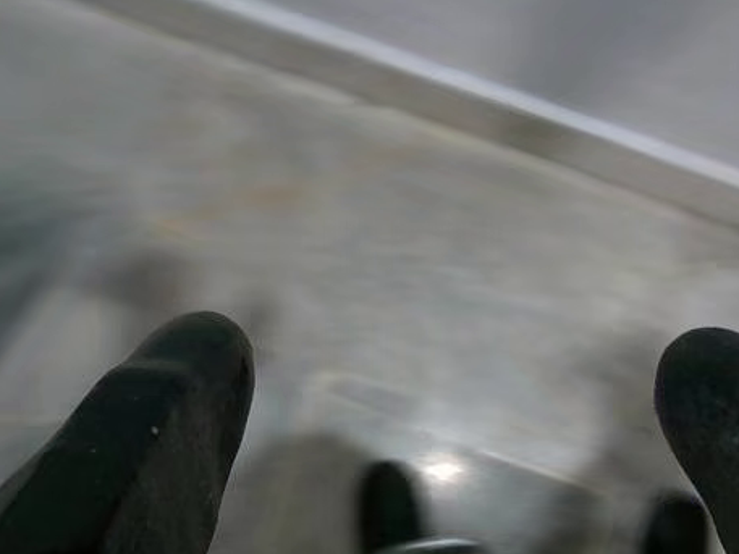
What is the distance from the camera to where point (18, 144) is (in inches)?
31.89

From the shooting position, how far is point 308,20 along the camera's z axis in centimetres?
61.0

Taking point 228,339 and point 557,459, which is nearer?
point 228,339

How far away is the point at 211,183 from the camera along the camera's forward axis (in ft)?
2.513

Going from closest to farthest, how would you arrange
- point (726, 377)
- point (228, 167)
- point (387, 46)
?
1. point (726, 377)
2. point (387, 46)
3. point (228, 167)

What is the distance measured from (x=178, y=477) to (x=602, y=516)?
67.5 cm

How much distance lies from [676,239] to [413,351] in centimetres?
32.6

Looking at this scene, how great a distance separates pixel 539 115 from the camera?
0.632 metres

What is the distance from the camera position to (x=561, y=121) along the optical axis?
63.2cm

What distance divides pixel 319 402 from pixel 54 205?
0.393m

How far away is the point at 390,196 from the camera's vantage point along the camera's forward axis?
0.742 m

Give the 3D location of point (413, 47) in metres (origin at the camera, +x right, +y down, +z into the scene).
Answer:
(0.040, -0.203, 0.592)

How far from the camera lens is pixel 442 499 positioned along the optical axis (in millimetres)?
659

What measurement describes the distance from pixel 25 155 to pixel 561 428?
2.263 feet

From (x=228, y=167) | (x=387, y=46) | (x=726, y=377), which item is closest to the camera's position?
(x=726, y=377)

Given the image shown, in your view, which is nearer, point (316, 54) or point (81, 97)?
point (316, 54)

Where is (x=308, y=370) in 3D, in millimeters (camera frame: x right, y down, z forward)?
(-63, 99, 690)

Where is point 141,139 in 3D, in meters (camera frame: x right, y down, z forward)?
(-0.264, -0.159, 0.791)

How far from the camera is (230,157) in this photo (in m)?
0.769

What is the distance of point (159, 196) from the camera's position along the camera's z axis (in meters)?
0.774

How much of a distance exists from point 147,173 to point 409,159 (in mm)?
303

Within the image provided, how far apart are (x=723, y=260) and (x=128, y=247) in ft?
2.208
